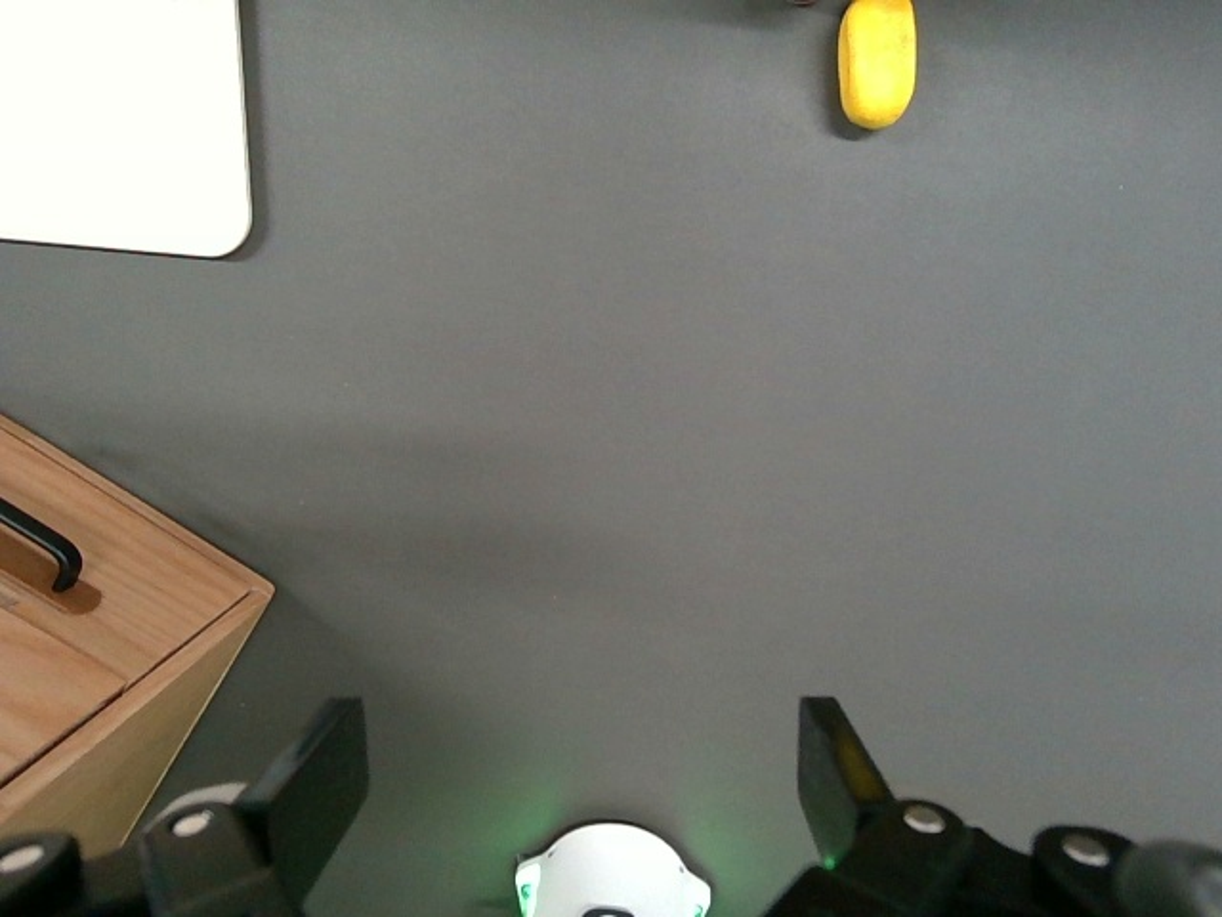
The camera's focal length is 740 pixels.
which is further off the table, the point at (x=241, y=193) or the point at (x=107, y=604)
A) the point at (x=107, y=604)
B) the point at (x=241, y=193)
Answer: A
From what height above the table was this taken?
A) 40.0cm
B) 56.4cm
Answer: B
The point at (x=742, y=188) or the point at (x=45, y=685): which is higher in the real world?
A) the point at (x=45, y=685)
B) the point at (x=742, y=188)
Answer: A
